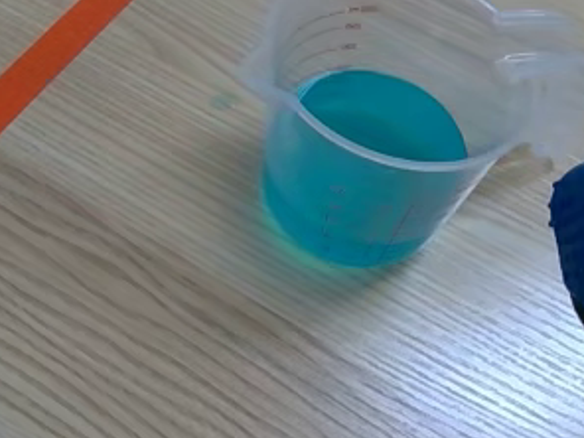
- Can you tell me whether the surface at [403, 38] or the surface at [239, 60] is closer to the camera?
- From the camera's viewpoint, the closer of the surface at [403, 38] and the surface at [239, 60] is the surface at [403, 38].
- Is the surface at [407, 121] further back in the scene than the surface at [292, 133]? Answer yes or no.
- yes
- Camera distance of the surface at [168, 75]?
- In this image, the depth of the surface at [168, 75] is roughly 34.8 cm.
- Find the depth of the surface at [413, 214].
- The distance from the camera to the surface at [413, 214] is 26.5 cm.
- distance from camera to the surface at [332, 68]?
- The picture puts the surface at [332, 68] at a depth of 30.8 cm.
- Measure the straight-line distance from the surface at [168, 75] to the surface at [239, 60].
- The real-world distance between the surface at [168, 75] and the surface at [239, 60] is approximately 3.4 cm.
